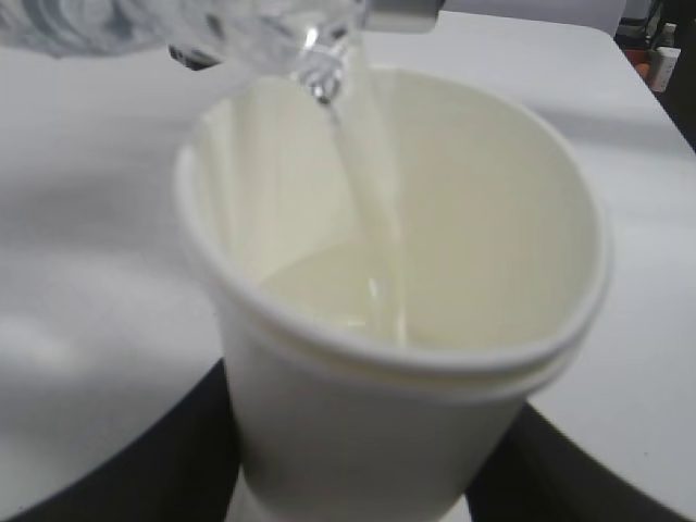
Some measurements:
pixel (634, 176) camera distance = 291 millimeters
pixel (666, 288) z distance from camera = 217 millimeters
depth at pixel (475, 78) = 395 millimeters
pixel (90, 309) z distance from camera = 183 millimeters
